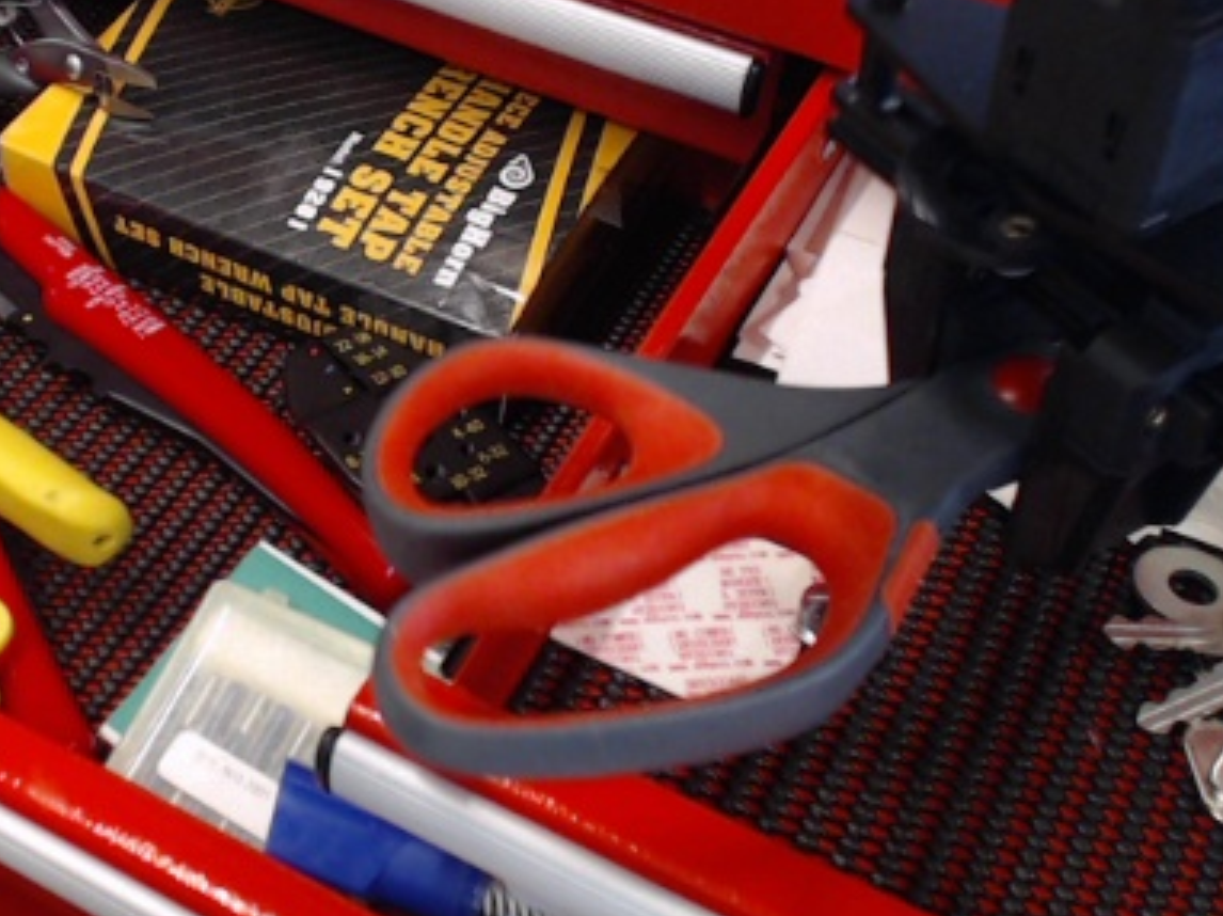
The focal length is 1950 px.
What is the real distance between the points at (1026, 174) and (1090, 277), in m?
0.021
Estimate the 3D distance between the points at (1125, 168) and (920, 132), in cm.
5.2
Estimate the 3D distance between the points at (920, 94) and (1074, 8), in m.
0.059
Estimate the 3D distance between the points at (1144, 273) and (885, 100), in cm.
4.9
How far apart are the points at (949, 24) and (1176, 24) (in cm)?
5.7
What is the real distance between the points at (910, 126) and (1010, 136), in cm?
3.4
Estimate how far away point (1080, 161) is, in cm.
24.8
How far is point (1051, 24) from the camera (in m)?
0.243
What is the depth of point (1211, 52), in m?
0.228
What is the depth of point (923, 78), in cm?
27.4
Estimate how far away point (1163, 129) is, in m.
0.235
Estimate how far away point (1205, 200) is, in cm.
24.9
